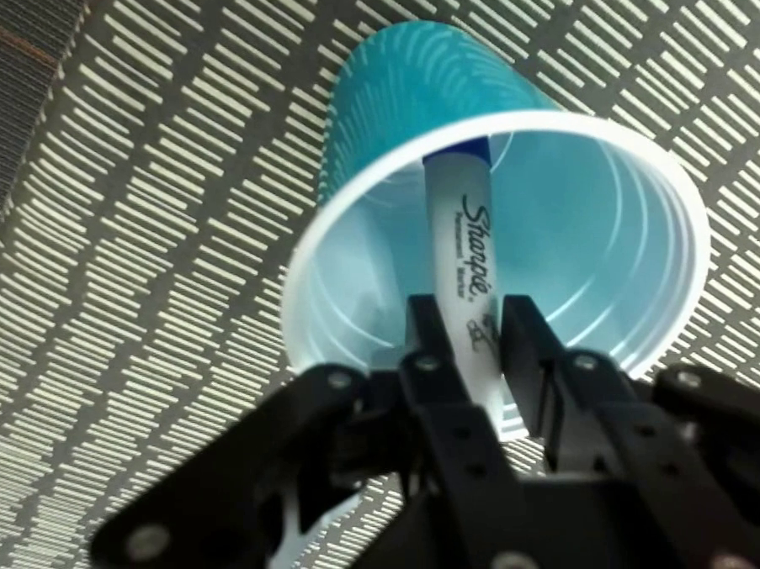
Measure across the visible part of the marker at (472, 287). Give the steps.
Physical size ≈ 1.6 cm
Edges: (434, 291), (495, 286)
Apparent size = √((495 − 434)² + (291 − 286)²) = 61 px
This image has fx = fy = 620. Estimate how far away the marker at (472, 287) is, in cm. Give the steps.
Distance from the camera = focal length × physical size ÷ apparent size = 620 × 1.6 ÷ 61 = 16.3 cm
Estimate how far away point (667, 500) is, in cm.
8.1
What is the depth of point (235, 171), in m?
0.244
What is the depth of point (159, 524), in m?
0.084
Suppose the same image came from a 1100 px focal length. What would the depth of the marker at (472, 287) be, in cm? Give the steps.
Distance from the camera = focal length × physical size ÷ apparent size = 1100 × 1.6 ÷ 61 = 28.9 cm
